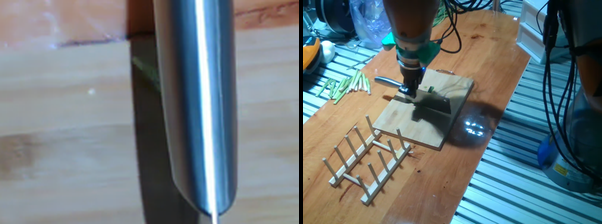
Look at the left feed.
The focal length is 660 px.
What is the true 3D distance from point (207,11) to the garlic at (144,69), in inches? Answer in JSON.
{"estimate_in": 4.0}

What is the true 3D distance from point (287,13) to the knife at (192,44), in inches? Answer in JSON.
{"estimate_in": 5.6}

What is the true 3D distance from point (107,220) to point (276,88), in inches? Answer in JSON.
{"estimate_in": 3.6}

